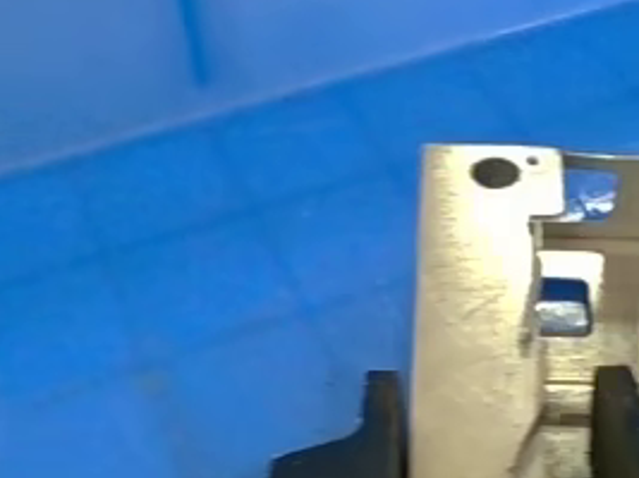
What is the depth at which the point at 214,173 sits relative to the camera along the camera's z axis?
29.4 cm

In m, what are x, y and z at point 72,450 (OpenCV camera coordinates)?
(-0.053, 0.046, 0.227)

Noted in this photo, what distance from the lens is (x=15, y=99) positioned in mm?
285

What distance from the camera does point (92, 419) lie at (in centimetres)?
23.4

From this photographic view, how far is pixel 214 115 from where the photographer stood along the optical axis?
0.312 metres

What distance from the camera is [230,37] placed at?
0.296 m

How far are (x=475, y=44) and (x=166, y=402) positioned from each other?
0.157 m

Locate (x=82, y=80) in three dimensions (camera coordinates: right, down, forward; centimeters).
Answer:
(-6.1, -4.1, 28.9)

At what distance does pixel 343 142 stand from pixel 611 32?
0.319 feet

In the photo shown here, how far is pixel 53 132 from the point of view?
29.7 centimetres

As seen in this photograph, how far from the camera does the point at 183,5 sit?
286 mm

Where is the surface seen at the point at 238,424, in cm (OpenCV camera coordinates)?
(-1.8, 4.1, 22.8)

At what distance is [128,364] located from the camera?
0.245m

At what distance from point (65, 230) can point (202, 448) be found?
8.3cm

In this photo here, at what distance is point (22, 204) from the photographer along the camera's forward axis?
0.290 meters
